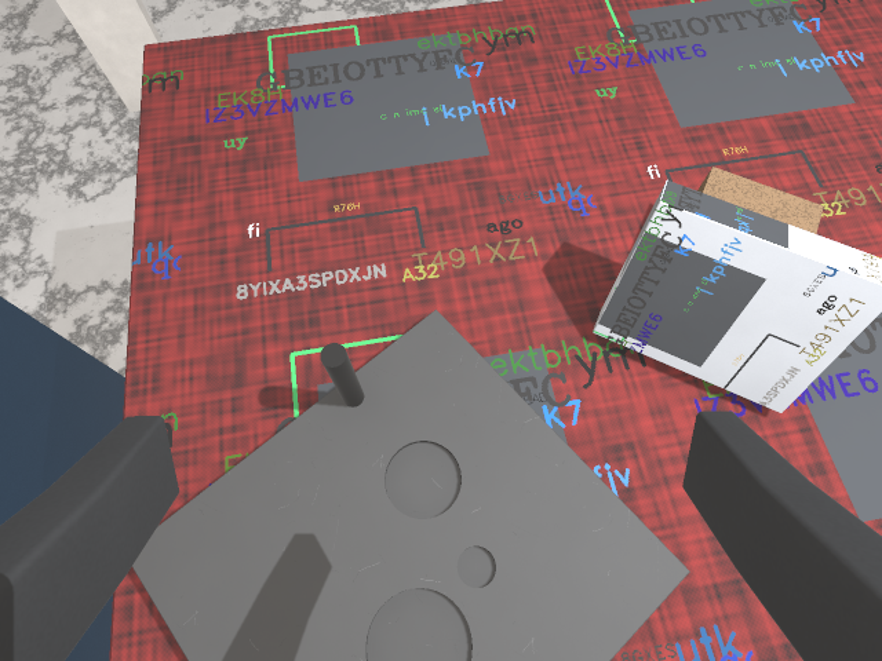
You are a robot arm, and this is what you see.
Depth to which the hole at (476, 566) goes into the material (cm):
0.4
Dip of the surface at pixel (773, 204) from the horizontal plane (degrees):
0
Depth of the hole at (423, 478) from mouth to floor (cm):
0.4
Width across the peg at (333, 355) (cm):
1.2
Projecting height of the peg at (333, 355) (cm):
6.5
